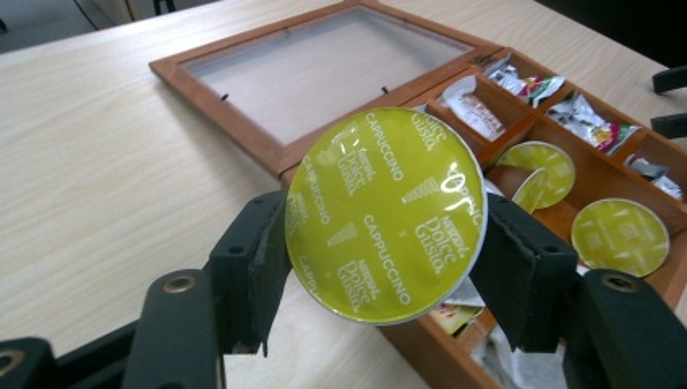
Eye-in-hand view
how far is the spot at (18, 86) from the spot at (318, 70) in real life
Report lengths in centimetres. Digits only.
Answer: 24.7
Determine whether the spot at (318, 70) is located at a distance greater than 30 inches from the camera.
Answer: No
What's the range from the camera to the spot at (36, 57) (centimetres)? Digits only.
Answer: 30.5
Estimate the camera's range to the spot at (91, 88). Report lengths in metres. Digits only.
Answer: 0.292
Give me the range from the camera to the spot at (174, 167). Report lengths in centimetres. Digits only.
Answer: 25.7
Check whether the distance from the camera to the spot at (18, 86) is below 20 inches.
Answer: Yes
